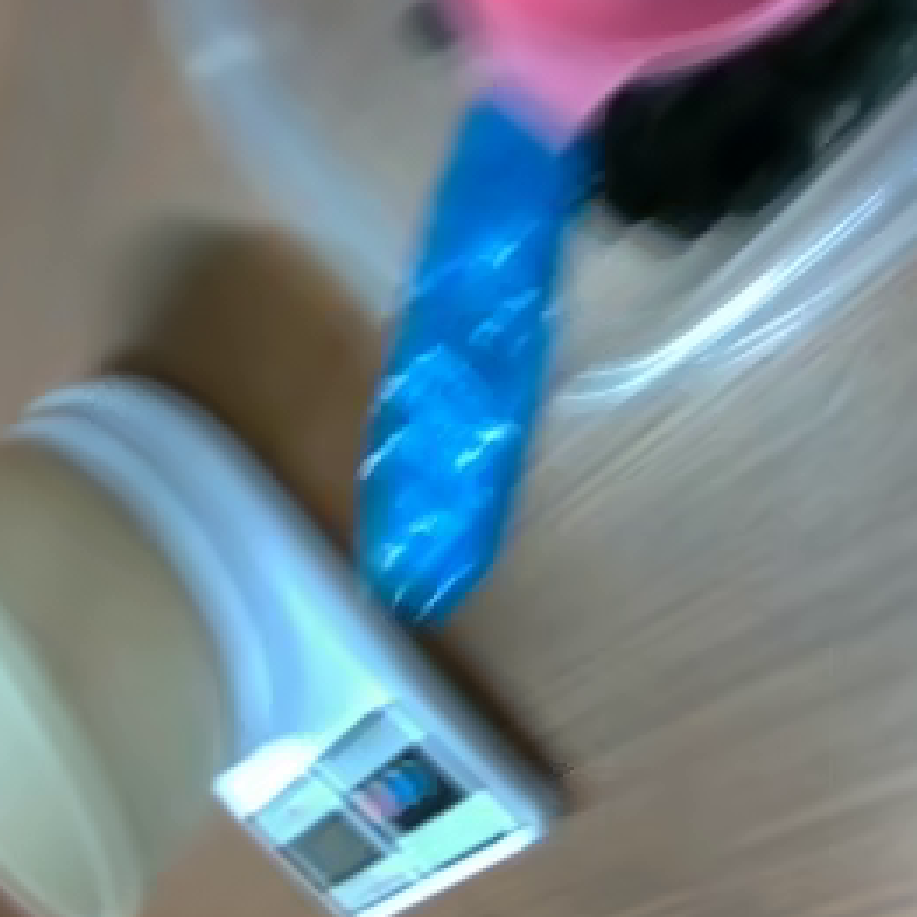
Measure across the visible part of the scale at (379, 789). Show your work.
Physical size ≈ 21.2 cm
Edges: (36, 408), (464, 880)
Size in pixels = sqrt((464 - 36)^2 + (880 - 408)^2) = 637 px
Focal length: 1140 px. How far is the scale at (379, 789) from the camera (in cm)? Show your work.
Distance from the camera = focal length * physical size / size in pixels = 1140 * 21.2 / 637 = 37.9 cm
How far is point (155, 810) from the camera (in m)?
0.32
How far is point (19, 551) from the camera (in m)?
0.31
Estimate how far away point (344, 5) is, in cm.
26.2
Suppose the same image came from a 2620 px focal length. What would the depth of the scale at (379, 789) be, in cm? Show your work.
Distance from the camera = focal length * physical size / size in pixels = 2620 * 21.2 / 637 = 87.2 cm
